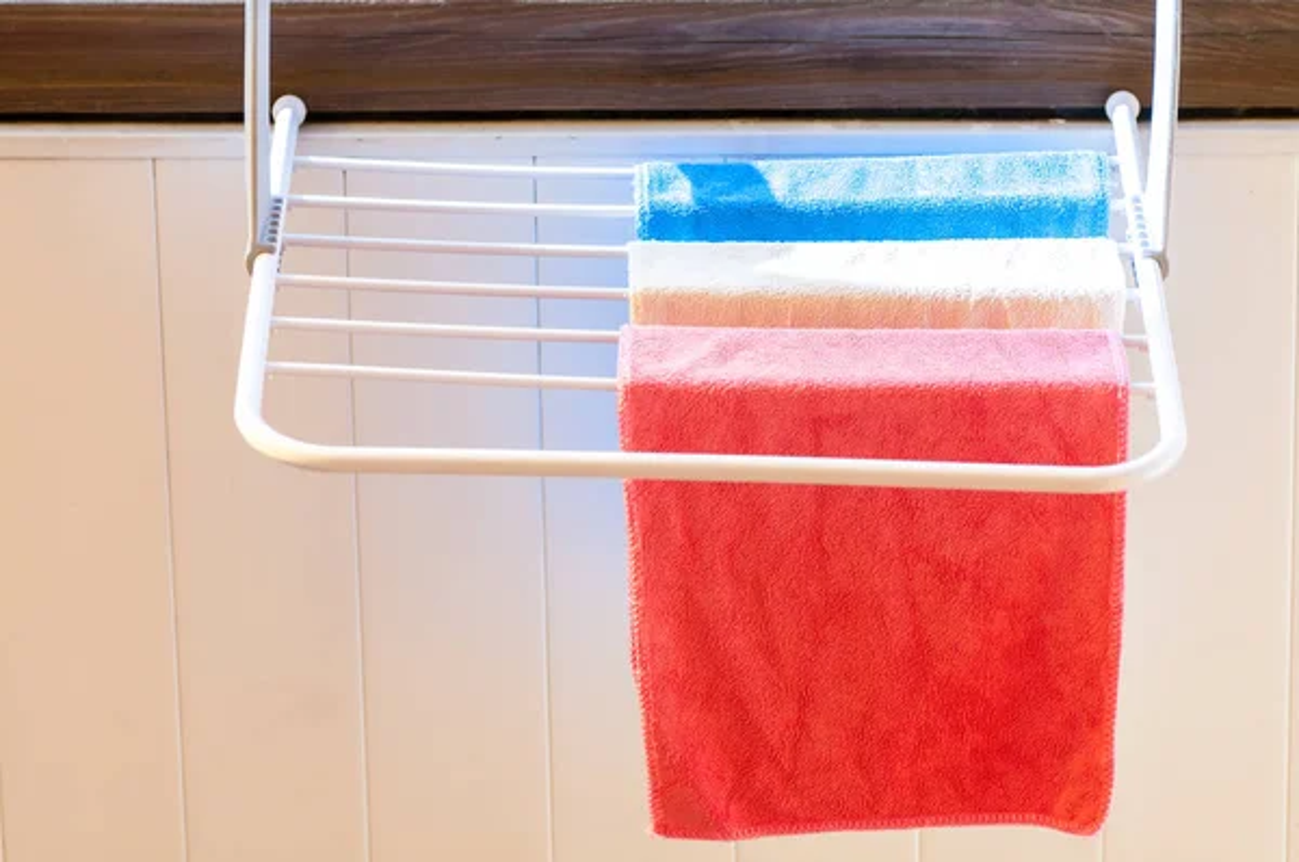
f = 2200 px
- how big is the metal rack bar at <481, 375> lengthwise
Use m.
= 0.52
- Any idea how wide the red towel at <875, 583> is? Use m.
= 0.30
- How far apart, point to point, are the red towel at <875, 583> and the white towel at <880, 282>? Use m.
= 0.18
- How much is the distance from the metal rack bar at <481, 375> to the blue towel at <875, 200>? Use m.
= 0.28
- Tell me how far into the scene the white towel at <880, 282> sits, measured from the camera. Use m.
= 1.34
